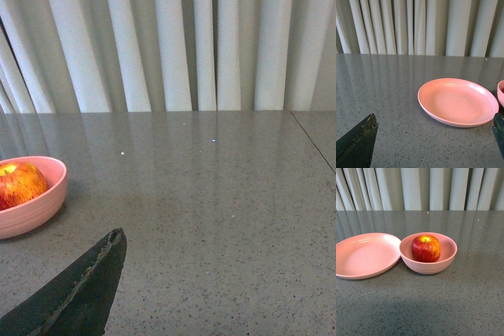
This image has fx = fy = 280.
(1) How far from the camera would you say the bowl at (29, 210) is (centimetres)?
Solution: About 30.6cm.
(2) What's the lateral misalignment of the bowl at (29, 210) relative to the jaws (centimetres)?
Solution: Left 20.6cm.
